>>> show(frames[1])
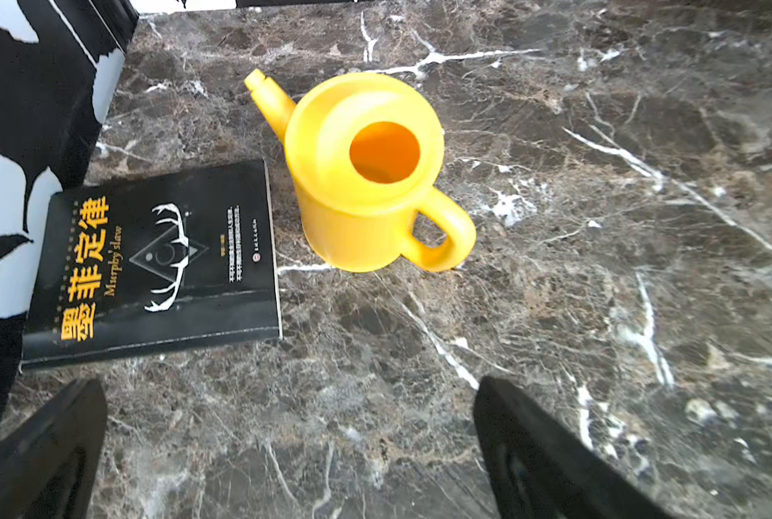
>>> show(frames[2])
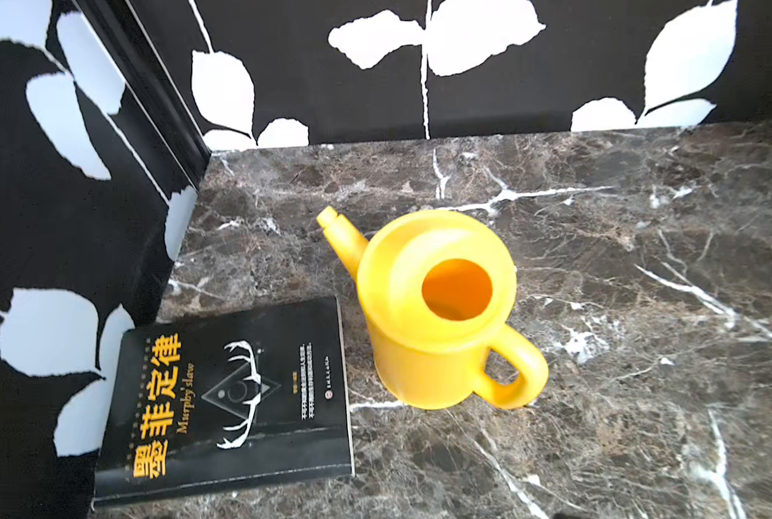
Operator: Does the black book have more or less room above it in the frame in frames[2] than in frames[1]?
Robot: More.
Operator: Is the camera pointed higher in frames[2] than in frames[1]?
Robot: Yes.
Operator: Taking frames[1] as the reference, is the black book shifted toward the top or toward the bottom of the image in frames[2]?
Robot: Toward the bottom.
